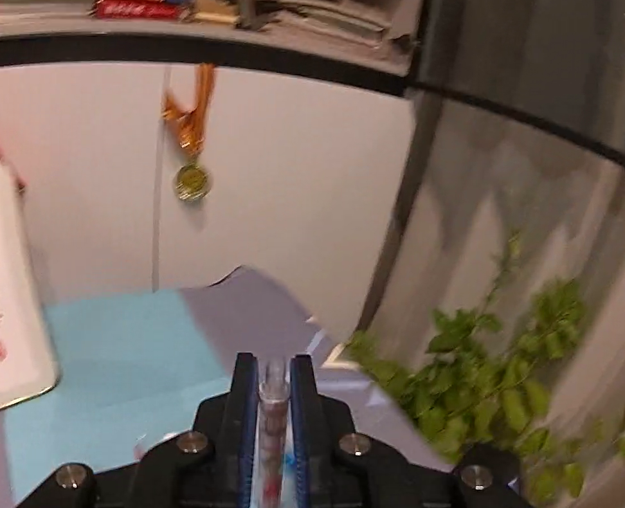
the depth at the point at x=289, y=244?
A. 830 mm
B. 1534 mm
A
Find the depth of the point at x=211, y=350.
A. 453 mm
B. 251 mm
A
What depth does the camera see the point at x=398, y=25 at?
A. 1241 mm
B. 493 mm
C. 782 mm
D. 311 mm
C
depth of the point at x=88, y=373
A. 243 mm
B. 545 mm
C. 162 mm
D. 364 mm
D
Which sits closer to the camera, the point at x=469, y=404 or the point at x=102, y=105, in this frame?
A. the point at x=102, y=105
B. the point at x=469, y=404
A
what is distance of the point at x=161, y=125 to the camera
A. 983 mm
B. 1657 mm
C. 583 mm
C
